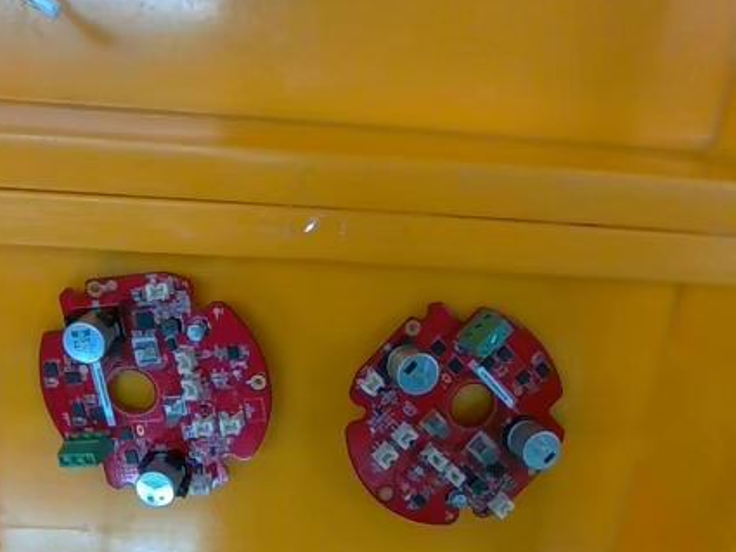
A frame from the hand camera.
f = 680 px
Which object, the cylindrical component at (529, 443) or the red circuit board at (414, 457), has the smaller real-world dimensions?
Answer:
The cylindrical component
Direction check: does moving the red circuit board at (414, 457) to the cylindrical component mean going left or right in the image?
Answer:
Right
